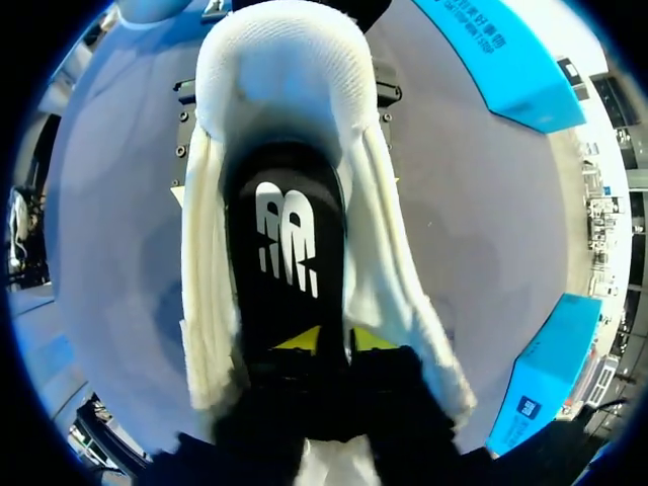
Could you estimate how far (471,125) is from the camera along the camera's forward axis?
0.18 meters

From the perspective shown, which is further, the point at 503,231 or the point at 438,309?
the point at 503,231

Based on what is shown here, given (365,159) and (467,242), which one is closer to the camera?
(365,159)

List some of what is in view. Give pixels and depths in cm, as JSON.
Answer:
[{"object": "floppy insole", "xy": [289, 228], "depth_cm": 10.4}]

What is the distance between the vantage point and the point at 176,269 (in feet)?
0.40

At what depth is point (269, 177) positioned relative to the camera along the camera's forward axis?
9.8cm

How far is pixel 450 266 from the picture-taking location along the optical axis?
7.05 inches

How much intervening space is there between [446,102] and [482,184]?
0.10 meters

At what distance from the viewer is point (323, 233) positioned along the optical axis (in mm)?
107

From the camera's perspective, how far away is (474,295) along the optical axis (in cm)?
19.1

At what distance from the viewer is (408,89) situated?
0.16m

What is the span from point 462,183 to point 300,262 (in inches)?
6.92

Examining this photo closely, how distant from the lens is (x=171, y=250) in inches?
4.76

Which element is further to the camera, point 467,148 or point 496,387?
point 496,387

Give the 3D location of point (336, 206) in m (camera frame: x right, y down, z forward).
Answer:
(-0.001, -0.021, 0.105)

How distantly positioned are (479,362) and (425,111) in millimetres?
307

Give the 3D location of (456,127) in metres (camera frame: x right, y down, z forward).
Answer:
(0.128, -0.132, 0.177)

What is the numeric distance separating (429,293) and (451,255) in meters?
0.04
